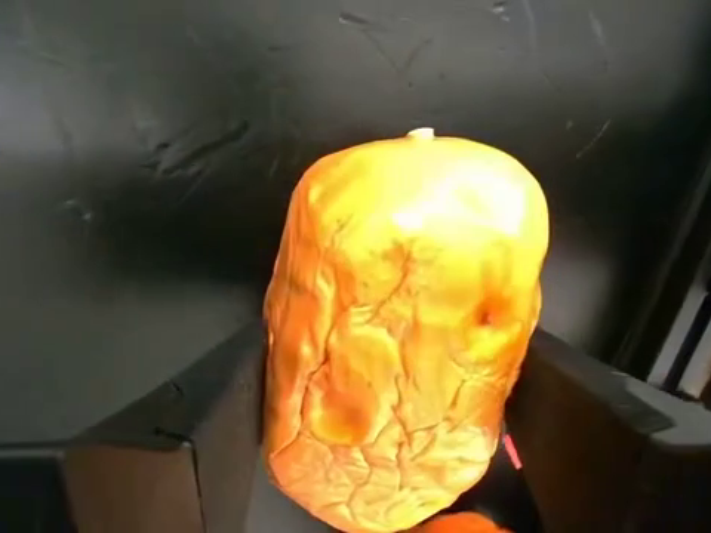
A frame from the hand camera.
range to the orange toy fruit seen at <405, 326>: 79 mm
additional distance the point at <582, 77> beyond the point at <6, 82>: 21 mm
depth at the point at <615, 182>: 135 mm
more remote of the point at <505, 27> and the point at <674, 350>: The point at <674, 350>
